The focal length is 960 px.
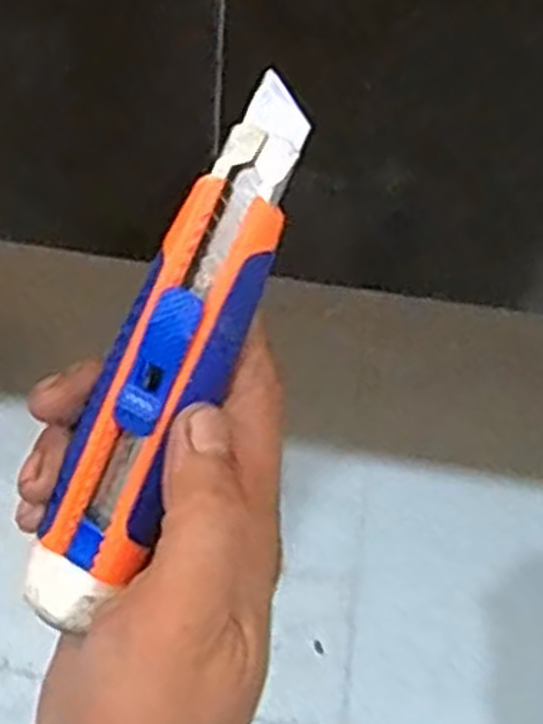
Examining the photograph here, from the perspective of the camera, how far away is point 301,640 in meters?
0.90

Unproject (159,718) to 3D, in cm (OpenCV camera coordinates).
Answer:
(-2.7, 8.7, 23.1)

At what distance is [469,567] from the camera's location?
934 mm

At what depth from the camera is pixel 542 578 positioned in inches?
37.26

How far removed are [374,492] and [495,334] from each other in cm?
23.6

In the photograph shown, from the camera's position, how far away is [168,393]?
0.857ft

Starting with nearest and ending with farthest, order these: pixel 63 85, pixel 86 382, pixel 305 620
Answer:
1. pixel 86 382
2. pixel 63 85
3. pixel 305 620

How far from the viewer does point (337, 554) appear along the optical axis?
93.4cm

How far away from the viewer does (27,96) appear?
0.998 feet

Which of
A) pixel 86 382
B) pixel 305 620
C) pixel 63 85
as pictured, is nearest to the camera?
pixel 86 382

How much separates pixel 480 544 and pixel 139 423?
74.3cm

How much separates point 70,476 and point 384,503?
2.363ft

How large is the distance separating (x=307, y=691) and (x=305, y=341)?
1.217ft

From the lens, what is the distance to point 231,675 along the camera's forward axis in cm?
23.6

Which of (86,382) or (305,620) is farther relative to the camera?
(305,620)

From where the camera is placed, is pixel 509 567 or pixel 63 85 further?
pixel 509 567

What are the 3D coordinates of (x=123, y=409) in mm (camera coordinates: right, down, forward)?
(-41, 13, 265)

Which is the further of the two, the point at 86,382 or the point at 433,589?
the point at 433,589

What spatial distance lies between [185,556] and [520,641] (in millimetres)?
745

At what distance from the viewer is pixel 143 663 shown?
231 millimetres

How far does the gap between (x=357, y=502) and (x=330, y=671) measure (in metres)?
0.17

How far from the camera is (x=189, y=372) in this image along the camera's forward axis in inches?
10.22

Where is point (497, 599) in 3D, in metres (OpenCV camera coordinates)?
(0.208, 0.221, 0.919)
